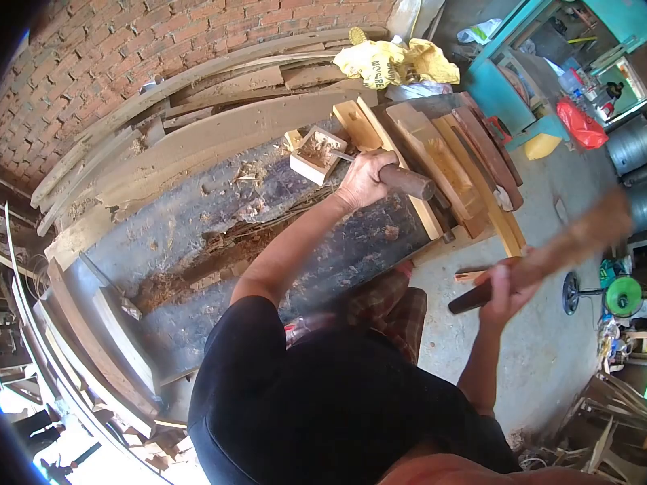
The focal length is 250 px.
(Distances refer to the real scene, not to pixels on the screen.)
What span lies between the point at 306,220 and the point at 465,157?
51.2 cm

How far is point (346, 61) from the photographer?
1042 millimetres

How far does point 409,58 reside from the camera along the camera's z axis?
3.162ft

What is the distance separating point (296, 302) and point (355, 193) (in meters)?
0.253

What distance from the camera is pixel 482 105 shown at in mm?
1153

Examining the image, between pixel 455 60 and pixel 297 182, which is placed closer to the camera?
pixel 297 182

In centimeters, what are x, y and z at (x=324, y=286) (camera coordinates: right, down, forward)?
(0.1, 9.1, 50.9)

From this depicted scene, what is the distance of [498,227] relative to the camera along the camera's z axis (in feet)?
1.890

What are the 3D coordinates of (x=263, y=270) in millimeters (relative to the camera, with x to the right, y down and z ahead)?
(-87, 39, 349)

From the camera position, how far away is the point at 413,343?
1.945 feet

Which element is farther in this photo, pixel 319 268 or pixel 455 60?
pixel 455 60

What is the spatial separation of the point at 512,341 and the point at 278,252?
1.727m

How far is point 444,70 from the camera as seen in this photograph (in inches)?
42.08

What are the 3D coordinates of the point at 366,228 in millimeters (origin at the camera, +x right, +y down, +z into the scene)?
(94, -31, 540)

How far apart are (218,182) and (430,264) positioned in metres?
1.097

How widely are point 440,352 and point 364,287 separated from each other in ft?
3.010

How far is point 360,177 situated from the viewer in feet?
1.258

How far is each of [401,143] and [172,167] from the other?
2.568 ft

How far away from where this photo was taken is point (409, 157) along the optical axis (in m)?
0.569

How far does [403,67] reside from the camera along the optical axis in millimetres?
1000
